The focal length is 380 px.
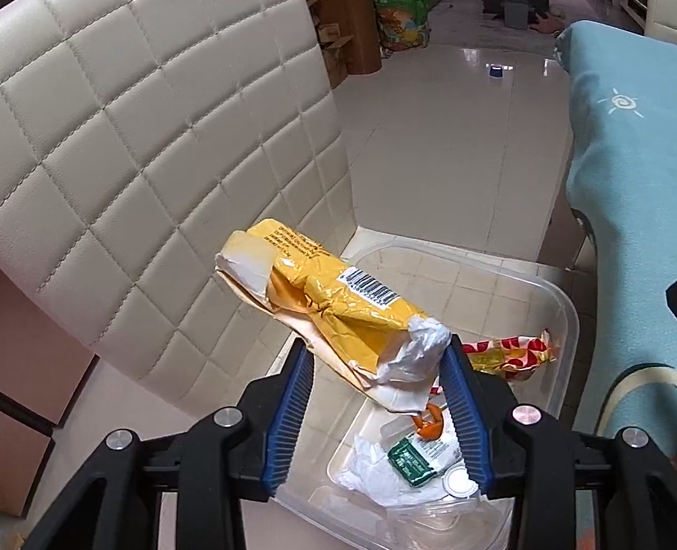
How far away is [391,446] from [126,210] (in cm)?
33.8

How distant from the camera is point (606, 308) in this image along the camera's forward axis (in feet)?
0.517

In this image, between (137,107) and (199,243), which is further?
(199,243)

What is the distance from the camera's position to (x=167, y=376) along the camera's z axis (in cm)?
32.4

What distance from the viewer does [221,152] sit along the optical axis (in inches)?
12.94

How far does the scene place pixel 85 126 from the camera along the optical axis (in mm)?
209

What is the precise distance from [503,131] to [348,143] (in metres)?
0.691

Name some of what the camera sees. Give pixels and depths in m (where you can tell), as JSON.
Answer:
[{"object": "red-and-yellow wrapper", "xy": [510, 355], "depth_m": 0.336}, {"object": "green packet", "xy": [412, 462], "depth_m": 0.345}, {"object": "crumpled yellow wrapper", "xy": [314, 300], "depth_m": 0.121}, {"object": "clear plastic bin", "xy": [568, 318]}, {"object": "cream quilted chair", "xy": [131, 128], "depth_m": 0.244}]

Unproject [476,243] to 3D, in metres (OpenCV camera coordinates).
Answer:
(0.431, -0.095, 1.118)

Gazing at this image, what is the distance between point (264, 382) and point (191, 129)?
27.2 cm

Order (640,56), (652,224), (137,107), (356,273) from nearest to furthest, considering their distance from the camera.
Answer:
(356,273) < (652,224) < (137,107) < (640,56)

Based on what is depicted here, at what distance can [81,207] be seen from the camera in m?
0.222

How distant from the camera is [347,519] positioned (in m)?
0.334

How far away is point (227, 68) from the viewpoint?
0.299 metres

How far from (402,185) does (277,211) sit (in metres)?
1.005

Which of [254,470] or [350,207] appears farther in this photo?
[350,207]

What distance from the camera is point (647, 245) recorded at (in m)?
0.150

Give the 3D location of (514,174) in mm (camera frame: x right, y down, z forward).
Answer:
(661, -378, 1274)
